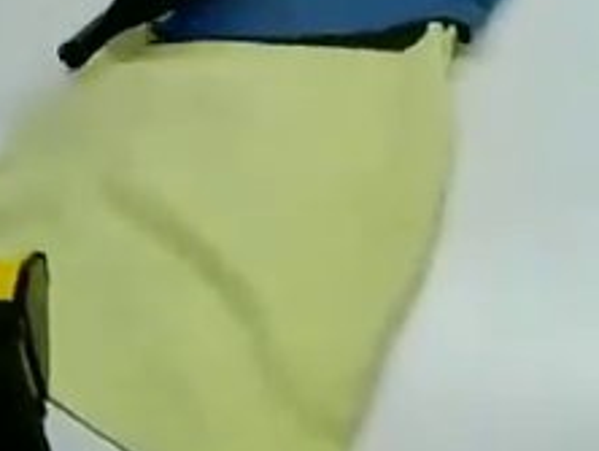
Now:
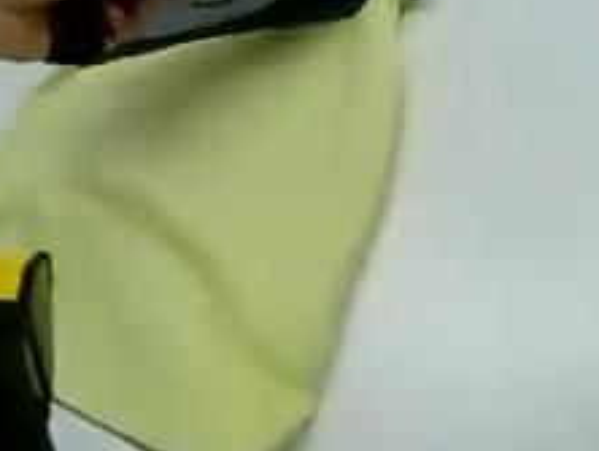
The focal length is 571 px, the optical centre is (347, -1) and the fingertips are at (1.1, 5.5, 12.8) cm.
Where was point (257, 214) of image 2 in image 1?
[293, 250]
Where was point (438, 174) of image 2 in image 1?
[482, 234]
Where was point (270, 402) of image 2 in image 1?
[300, 449]
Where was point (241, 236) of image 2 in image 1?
[275, 271]
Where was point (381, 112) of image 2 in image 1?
[429, 164]
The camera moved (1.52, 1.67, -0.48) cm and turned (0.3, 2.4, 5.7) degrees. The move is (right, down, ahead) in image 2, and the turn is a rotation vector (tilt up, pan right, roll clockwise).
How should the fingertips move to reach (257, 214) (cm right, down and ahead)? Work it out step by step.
Match in image 1: (293, 250)
Lens distortion: too large to triangulate
Estimated depth ≈ 20.1 cm
Right of the camera ≈ -3.4 cm
Down from the camera ≈ 8.1 cm
From the fingertips = (right, down, depth) - fingertips = (-3.4, 8.1, 20.1) - (1.1, 5.5, 12.8) = (-4.5, 2.6, 7.3) cm
Between the fingers? no
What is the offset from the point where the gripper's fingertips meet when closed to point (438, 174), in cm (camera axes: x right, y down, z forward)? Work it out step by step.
Match in image 1: (482, 234)
Lens distortion: too large to triangulate
Estimated depth ≈ 18.6 cm
Right of the camera ≈ 3.1 cm
Down from the camera ≈ 6.0 cm
From the fingertips = (right, down, depth) - fingertips = (3.1, 6.0, 18.6) - (1.1, 5.5, 12.8) = (2.0, 0.5, 5.8) cm
Between the fingers? no
